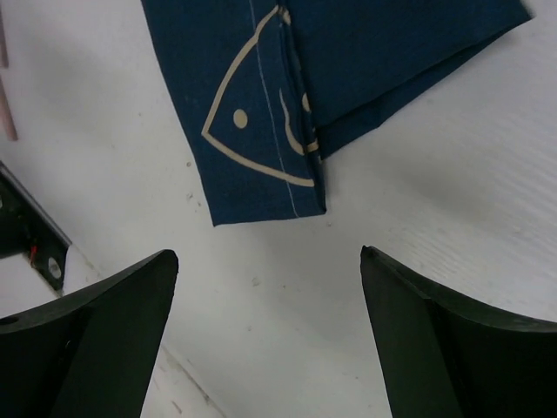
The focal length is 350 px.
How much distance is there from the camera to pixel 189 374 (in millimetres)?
351

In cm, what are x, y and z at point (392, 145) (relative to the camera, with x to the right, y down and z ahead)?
(5.8, -3.4, 17.9)

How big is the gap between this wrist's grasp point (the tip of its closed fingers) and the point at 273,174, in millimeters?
71

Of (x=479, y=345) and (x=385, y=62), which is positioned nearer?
(x=479, y=345)

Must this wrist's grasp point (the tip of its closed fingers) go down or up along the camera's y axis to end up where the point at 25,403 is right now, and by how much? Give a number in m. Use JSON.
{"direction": "down", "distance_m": 0.017}

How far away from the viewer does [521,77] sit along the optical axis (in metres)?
0.14

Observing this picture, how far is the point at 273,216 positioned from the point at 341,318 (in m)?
0.08

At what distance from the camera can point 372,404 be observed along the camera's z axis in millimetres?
226

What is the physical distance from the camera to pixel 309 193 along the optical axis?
0.20m

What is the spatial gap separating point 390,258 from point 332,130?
9.2 cm

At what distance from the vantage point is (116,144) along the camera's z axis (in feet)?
1.07

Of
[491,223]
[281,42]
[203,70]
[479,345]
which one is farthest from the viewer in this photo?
[203,70]

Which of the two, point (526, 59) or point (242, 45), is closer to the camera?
point (526, 59)

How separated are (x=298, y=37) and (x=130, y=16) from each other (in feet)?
0.53

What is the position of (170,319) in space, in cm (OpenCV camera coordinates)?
(-11.1, 10.9, 34.6)

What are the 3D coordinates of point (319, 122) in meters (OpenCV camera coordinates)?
(0.022, -0.050, 0.192)

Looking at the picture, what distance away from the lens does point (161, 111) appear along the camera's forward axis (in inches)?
10.88

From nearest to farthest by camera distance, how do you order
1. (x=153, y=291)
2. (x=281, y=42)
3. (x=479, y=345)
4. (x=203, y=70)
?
(x=479, y=345) < (x=153, y=291) < (x=281, y=42) < (x=203, y=70)

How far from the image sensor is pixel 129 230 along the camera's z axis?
34.9 cm

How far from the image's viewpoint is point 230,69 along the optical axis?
8.55 inches

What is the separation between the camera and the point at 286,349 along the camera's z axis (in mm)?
260

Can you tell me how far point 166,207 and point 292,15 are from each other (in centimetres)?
19.0

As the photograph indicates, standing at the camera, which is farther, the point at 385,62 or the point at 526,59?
the point at 385,62

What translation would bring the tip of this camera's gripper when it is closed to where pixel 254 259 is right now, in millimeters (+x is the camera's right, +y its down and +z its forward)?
(-14, 17, 108)

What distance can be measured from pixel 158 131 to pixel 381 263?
0.755 feet

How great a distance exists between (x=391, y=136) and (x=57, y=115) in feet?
1.23

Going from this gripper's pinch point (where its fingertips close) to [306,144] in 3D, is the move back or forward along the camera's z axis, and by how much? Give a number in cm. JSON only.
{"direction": "forward", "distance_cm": 4.5}
